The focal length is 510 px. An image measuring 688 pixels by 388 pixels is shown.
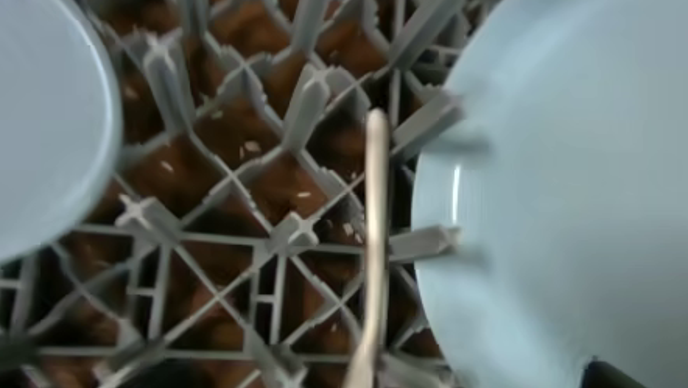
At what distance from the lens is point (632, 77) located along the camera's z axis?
181mm

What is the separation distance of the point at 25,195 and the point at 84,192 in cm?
1.9

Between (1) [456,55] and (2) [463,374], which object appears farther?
(1) [456,55]

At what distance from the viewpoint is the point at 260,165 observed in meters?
0.246

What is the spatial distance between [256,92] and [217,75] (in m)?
0.023

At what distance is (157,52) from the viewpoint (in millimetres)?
170

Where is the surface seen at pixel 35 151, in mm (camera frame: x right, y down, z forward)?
(-93, -13, 160)

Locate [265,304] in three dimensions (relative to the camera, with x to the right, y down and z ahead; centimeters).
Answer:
(-3.6, 5.2, 23.9)

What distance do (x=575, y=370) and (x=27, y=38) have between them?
21.2cm

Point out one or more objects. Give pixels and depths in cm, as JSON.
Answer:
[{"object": "white spoon", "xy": [375, 232], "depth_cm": 24.7}, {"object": "plate", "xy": [671, 155], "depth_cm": 16.3}]

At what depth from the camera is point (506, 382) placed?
189 mm

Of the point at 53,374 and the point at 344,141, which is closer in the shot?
the point at 53,374

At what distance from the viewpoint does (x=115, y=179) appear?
22.7cm

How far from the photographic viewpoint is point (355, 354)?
0.241 meters

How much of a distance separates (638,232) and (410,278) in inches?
4.43

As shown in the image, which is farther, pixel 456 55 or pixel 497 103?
pixel 456 55

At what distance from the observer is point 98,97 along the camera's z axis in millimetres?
179

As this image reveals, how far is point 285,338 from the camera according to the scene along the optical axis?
241mm
